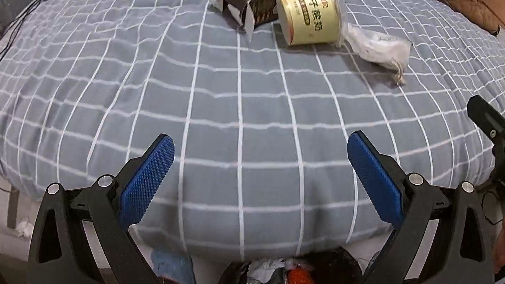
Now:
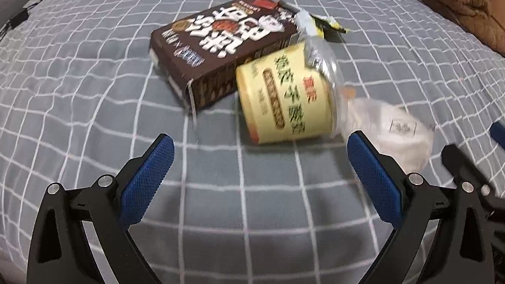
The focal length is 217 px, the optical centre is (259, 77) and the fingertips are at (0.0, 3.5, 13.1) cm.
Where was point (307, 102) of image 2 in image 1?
[323, 8]
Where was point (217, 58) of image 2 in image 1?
out of view
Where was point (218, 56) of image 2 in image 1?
out of view
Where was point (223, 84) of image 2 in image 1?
[265, 11]
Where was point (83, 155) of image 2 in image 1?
[158, 53]
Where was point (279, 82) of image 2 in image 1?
out of view
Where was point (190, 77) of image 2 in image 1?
out of view
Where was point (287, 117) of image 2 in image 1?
[311, 16]
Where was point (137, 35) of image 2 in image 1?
out of view
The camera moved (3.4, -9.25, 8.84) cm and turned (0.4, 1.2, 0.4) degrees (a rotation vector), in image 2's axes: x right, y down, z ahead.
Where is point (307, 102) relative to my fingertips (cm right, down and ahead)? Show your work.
In image 1: (323, 8)
Lens distortion: too large to triangulate
Depth ≈ 14.0 cm
Right of the camera = (x - centre x) * depth / focal length = (307 - 259) * 14.0 / 217 = 3.1 cm
Down from the camera = (y - centre y) * depth / focal length = (102 - 77) * 14.0 / 217 = 1.6 cm
Offset = (right, down, depth) - fingertips = (3.1, 1.6, 14.0) - (0.0, 3.5, 13.1) = (3.1, -1.9, 0.9) cm
Is that point where the fingertips would close? maybe
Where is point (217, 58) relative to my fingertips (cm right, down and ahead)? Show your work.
In image 1: out of view, so can't triangulate
Depth ≈ 17.9 cm
Right of the camera = (x - centre x) * depth / focal length = (217 - 259) * 17.9 / 217 = -3.5 cm
Down from the camera = (y - centre y) * depth / focal length = (58 - 77) * 17.9 / 217 = -1.6 cm
Offset = (right, down, depth) - fingertips = (-3.5, -1.6, 17.9) - (0.0, 3.5, 13.1) = (-3.5, -5.1, 4.8) cm
Is that point where the fingertips would close? no
